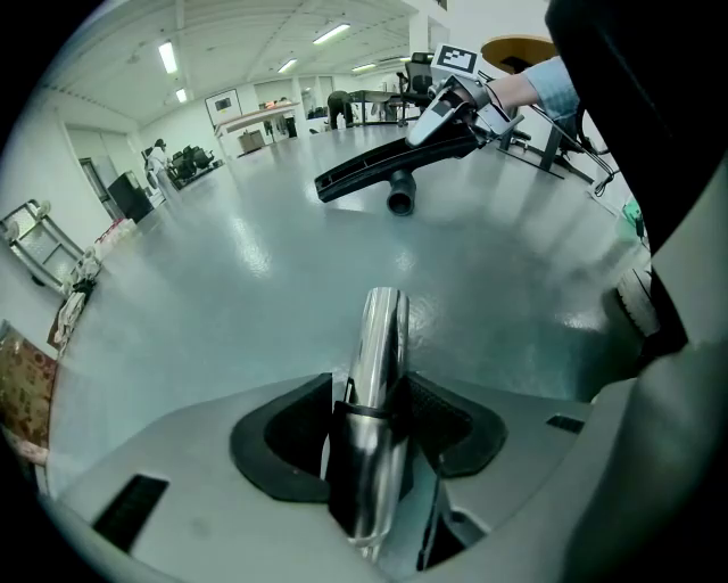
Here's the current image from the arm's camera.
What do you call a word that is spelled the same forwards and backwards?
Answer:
a palindrome
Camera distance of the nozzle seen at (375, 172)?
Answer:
~22.8 centimetres
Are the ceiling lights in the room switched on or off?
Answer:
on
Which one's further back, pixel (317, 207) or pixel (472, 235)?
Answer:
Pixel (317, 207)
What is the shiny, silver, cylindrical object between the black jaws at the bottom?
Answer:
a metal tube
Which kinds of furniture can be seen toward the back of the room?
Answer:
tables and office chairs
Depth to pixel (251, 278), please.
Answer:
~17.2 centimetres
